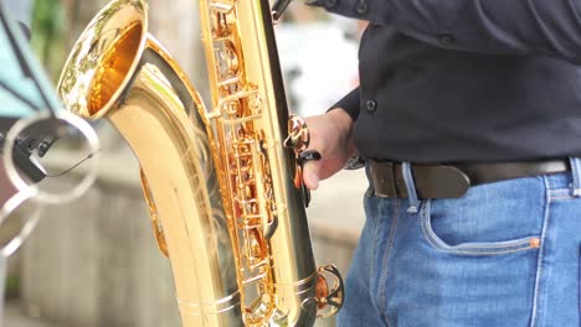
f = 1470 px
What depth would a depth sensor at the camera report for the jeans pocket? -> approx. 5.1 ft
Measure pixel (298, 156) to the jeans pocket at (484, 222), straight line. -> approx. 0.9 ft
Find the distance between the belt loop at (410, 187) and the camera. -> approx. 5.2 ft
